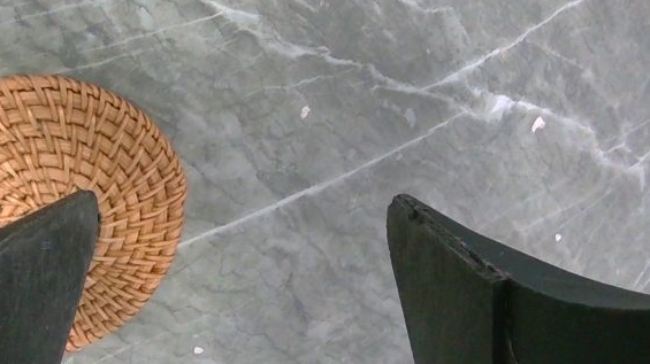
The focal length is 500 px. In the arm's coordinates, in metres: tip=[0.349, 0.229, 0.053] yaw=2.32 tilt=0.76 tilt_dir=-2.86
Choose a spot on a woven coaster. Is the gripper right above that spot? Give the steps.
Woven coaster: at (30, 138)
Where the gripper would land: (200, 168)
Error right in the image ≈ -0.057 m
Error up in the image ≈ 0.018 m
Image right, in the arm's axes = (cos(yaw), sin(yaw)) = (cos(2.32), sin(2.32)) = (-0.681, 0.732)
Image up, in the arm's axes = (-sin(yaw), cos(yaw)) = (-0.732, -0.681)
Move = error right × image right + error up × image up = -0.057 × (-0.681, 0.732) + 0.018 × (-0.732, -0.681) = (0.026, -0.054) m
Goal = tip + move = (0.349, 0.229) + (0.026, -0.054) = (0.375, 0.175) m
Length of the move = √(0.026² + (-0.054)²) = 0.060 m
Lined up (within 0.02 m)? 0.060 ≥ 0.02, so no
